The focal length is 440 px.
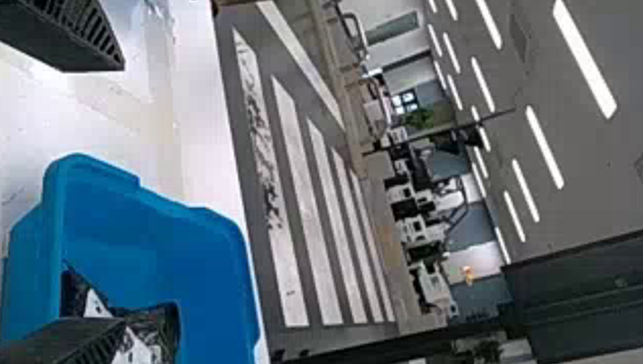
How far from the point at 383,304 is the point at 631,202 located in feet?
9.614

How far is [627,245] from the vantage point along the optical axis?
1507 millimetres

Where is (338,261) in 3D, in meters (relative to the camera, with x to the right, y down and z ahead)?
(0.155, 0.761, 4.252)

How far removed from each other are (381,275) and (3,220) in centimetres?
645.2

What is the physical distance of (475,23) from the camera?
706.4 cm

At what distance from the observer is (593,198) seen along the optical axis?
5227mm

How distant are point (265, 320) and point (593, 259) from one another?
61.24 inches

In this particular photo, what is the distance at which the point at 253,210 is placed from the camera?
266.3cm

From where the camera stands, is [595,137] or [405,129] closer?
[595,137]

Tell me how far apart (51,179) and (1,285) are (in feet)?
0.280

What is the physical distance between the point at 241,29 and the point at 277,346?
249.8cm

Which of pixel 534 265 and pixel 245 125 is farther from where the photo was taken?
pixel 245 125

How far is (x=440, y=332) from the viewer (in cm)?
151.0

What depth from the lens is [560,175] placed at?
19.912 ft

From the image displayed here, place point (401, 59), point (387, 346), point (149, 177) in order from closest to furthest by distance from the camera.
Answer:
point (149, 177) < point (387, 346) < point (401, 59)

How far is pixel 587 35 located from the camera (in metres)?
4.147

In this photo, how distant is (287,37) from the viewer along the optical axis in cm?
522.1

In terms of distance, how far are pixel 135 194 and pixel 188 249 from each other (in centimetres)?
12.2

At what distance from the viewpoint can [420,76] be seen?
8.298m

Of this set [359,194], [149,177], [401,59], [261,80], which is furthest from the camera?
[401,59]

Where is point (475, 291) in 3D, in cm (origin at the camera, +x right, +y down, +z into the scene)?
(335.9, 243.1, 998.3)

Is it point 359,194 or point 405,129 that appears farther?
point 405,129

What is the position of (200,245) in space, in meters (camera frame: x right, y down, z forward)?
(-0.121, 0.063, 0.432)
